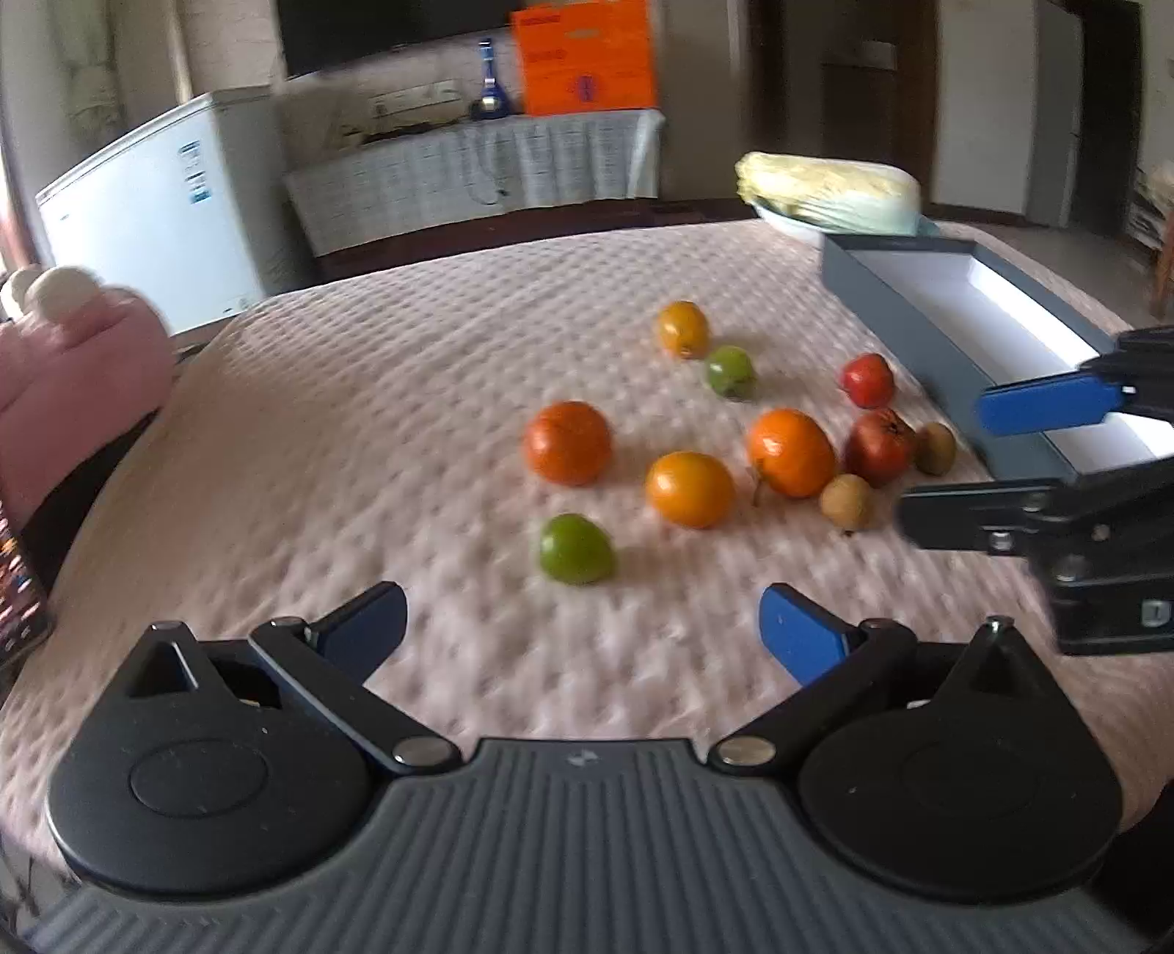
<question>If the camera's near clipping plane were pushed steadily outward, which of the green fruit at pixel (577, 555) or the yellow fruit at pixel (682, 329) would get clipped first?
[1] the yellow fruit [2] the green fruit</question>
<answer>2</answer>
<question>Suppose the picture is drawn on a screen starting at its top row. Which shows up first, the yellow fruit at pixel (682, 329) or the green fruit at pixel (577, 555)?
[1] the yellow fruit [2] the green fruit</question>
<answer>1</answer>
